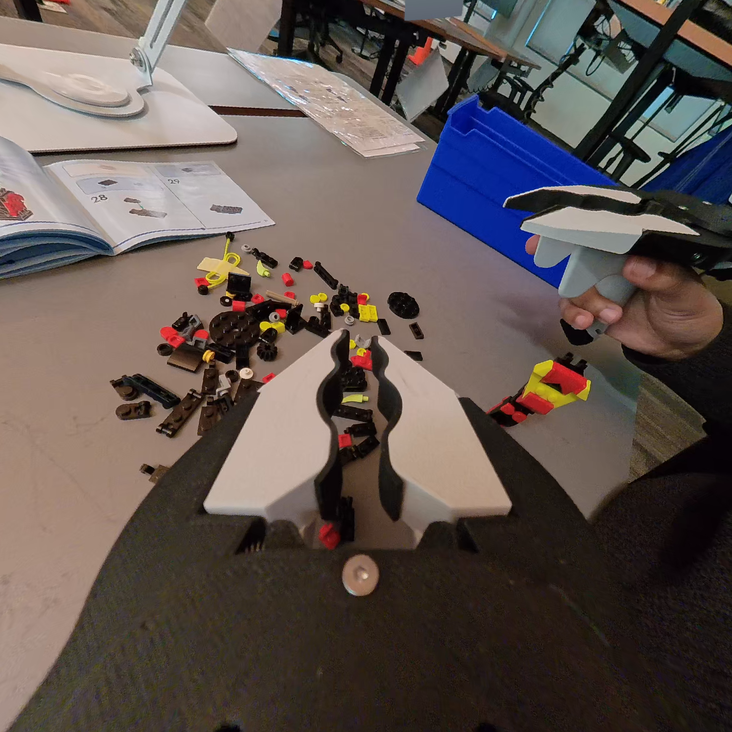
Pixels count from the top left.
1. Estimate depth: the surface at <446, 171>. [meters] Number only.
0.388
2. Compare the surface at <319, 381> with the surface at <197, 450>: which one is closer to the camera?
surface at <197, 450>
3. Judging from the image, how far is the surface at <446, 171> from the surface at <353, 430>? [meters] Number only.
0.362
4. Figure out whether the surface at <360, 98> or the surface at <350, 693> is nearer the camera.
surface at <350, 693>
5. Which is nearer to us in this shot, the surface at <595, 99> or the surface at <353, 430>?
surface at <353, 430>
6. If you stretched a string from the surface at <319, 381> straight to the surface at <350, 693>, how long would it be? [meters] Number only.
0.073
